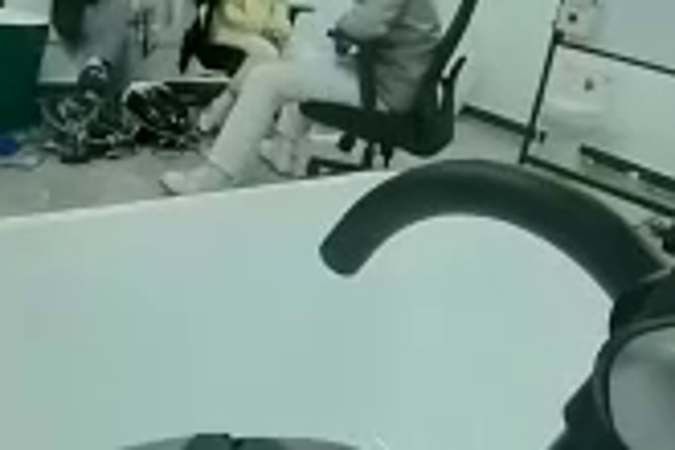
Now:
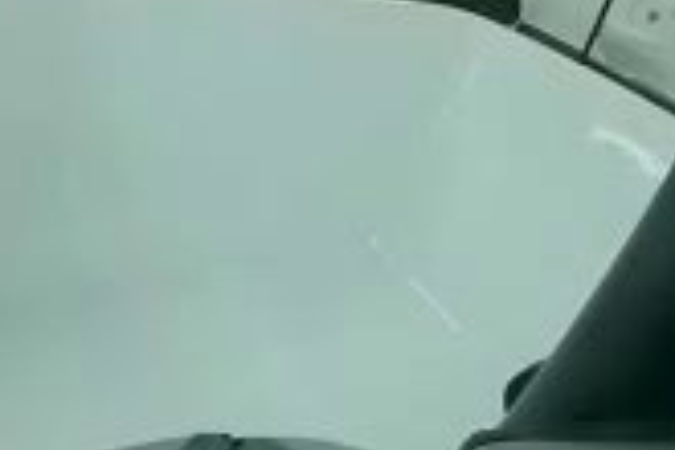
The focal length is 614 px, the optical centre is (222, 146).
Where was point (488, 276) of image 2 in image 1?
[451, 426]
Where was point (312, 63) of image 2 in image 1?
[257, 261]
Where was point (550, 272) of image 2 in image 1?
[507, 417]
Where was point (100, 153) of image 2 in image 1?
[67, 385]
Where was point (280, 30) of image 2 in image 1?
[222, 239]
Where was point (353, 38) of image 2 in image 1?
[293, 229]
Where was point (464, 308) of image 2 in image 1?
out of view
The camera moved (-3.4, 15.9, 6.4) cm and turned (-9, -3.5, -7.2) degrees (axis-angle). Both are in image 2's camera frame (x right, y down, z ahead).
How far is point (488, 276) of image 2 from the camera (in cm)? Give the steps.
Match in image 1: (451, 426)
Lens distortion: too large to triangulate
Depth by eye ~ 93.5 cm
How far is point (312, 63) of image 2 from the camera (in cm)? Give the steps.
Match in image 1: (257, 261)
Lens distortion: small
With the camera's turn undone = (257, 261) rotated by (9, 3.5, 7.2) degrees = (285, 170)
Shift in y = 170 - 63 = 107 px
Pixels from centre = 170 - 146 = 24 px
Depth = (focal length * move down - pixels from centre * move ahead) / shift = (614 * 15.9 - 24 * 6.4) / 107 = (9762.6 - 153.6) / 107 = 9609 / 107 = 89.8 cm
